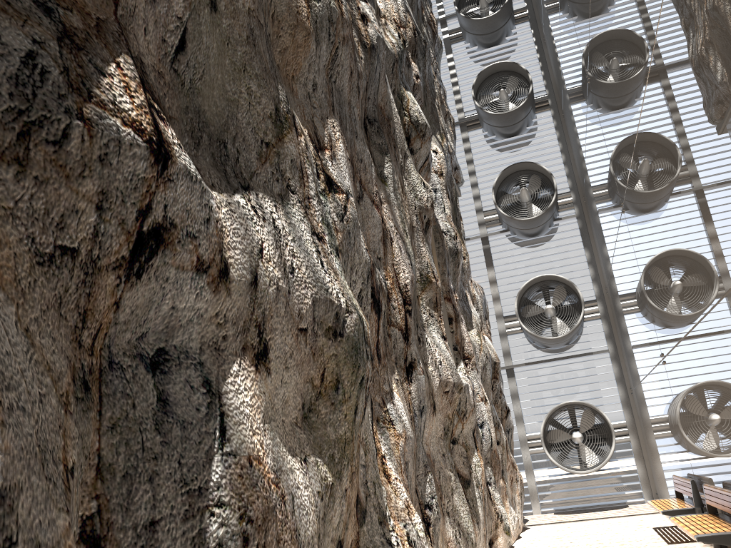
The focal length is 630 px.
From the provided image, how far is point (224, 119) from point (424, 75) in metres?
9.31

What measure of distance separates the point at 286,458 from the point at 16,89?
6.13 ft

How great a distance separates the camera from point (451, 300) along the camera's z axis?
382 inches

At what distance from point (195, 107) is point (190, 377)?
55.4 inches

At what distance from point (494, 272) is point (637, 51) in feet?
34.2

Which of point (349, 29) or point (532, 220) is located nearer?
point (349, 29)

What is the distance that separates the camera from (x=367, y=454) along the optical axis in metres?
4.33

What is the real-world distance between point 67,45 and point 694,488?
30.5 feet

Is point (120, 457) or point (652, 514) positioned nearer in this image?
point (120, 457)

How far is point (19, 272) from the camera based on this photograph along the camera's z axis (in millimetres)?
1720

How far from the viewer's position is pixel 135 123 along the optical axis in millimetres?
2223

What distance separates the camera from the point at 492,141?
1823cm

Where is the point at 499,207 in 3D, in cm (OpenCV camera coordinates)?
(349, -174, 1651)

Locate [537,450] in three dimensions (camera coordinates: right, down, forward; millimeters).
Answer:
(4245, 4369, 15653)

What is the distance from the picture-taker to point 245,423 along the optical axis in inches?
103

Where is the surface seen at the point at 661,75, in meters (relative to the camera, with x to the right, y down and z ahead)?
(2.90, -1.95, 6.20)

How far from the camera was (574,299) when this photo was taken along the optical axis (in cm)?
1532

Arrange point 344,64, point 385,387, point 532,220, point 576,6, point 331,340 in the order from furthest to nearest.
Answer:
point 532,220, point 576,6, point 344,64, point 385,387, point 331,340

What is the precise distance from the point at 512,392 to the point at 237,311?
14.3 metres

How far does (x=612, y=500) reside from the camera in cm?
1498

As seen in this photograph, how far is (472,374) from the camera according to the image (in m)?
9.93

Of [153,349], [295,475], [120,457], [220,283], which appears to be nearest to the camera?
[120,457]

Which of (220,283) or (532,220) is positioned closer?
(220,283)
